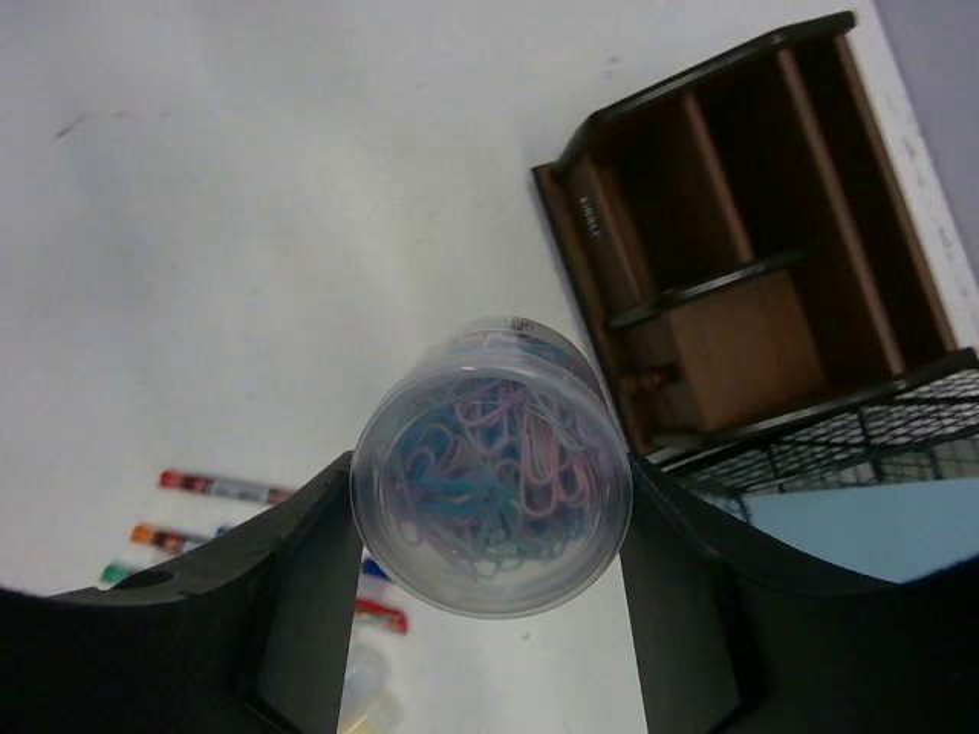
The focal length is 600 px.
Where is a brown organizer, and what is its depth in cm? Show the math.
Pixel: (736, 236)
Edge pixels: (686, 72), (801, 417)
Size in pixels = sqrt((801 - 686)**2 + (417 - 72)**2) = 364 px
True size ~ 18.1 cm
Depth = focal length * true size / size in pixels = 600 * 18.1 / 364 = 29.8 cm
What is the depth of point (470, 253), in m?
0.383
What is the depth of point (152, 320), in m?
0.341
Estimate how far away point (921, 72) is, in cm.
45.6
